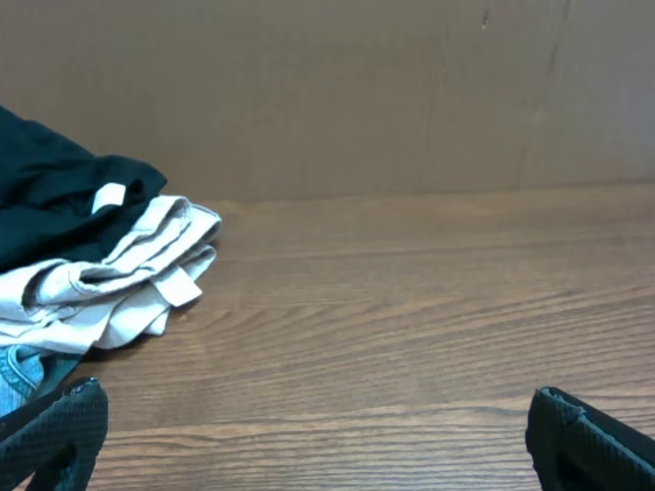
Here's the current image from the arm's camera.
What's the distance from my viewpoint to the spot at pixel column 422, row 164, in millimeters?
approx. 618 millimeters
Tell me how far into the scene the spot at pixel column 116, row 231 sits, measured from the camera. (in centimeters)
approx. 37.5 centimeters
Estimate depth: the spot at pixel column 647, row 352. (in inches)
approx. 14.0 inches
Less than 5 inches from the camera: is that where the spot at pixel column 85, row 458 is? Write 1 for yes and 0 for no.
1
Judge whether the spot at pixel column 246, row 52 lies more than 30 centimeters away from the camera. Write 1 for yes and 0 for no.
1
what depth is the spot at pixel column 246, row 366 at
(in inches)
approx. 13.5 inches
